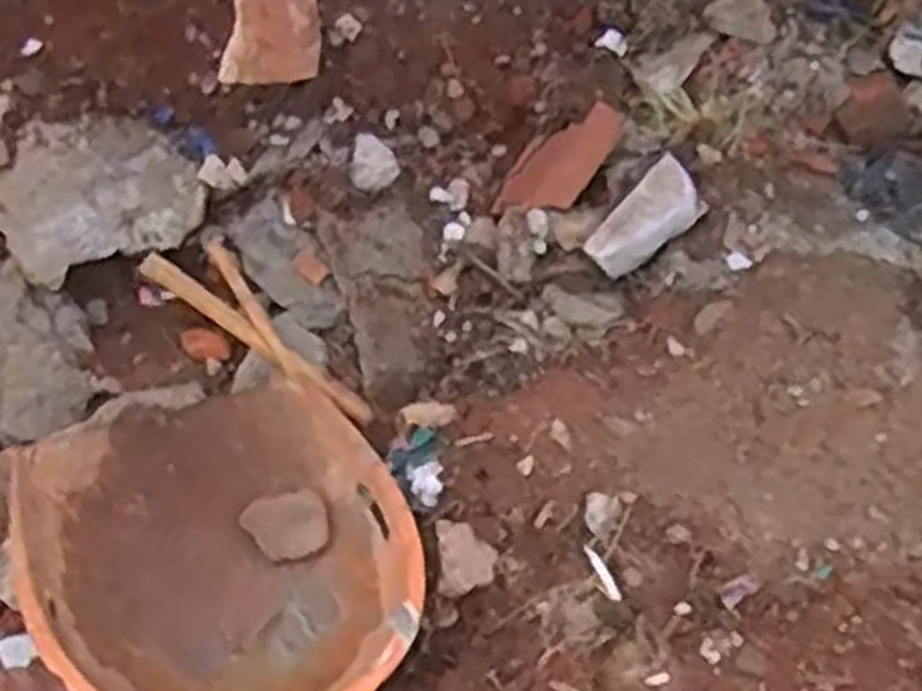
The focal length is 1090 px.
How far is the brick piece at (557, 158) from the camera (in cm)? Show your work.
Edge pixels: (605, 103), (521, 210)
Real size ≈ 18.1 cm
Size in pixels = √((605 − 521)² + (210 − 103)²) = 136 px
Distance = focal length × real size ÷ size in pixels = 1090 × 18.1 ÷ 136 = 145.1 cm
